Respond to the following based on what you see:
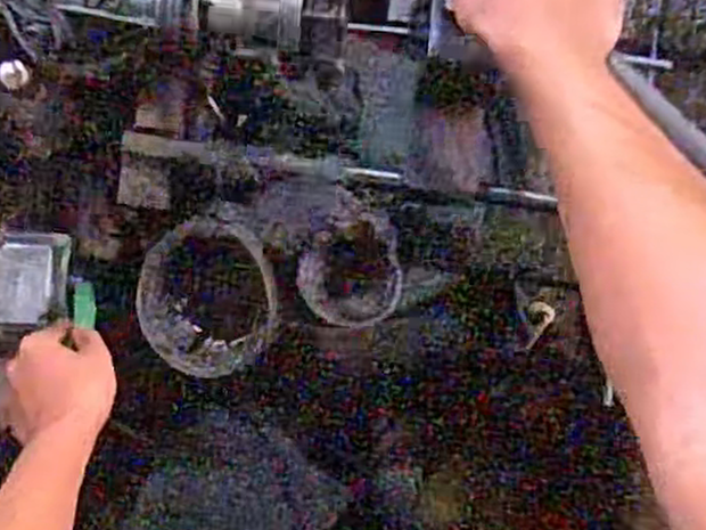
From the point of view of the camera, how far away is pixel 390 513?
70.6 centimetres

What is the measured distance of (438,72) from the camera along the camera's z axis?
2.248 ft

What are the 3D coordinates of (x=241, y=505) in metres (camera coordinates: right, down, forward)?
(-0.088, 0.191, 0.697)

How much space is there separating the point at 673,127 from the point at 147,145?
0.399 metres

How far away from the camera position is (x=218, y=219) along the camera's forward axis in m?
0.717

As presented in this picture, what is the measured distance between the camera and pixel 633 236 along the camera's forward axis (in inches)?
14.26

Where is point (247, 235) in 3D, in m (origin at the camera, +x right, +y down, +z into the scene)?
(-0.086, -0.024, 0.717)

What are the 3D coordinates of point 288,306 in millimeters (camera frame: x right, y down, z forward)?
(-53, 34, 726)

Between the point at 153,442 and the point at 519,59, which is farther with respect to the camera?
the point at 153,442

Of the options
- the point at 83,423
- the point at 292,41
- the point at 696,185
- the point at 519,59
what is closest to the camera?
the point at 696,185

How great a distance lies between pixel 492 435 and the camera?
70.8 cm

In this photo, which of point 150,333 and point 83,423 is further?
point 150,333

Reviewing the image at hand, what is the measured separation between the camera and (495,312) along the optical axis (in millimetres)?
716

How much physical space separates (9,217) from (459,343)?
1.311 feet

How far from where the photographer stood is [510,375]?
0.710 meters

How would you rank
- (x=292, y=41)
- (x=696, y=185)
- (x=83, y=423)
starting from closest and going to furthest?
(x=696, y=185), (x=83, y=423), (x=292, y=41)

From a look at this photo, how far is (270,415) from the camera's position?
72.6cm

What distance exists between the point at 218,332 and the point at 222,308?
0.020 meters

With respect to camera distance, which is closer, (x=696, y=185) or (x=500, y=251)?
(x=696, y=185)

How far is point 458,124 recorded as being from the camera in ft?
2.277

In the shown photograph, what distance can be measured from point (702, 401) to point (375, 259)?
42.7cm

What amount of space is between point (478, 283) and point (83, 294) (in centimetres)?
33.5

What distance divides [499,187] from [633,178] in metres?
0.328
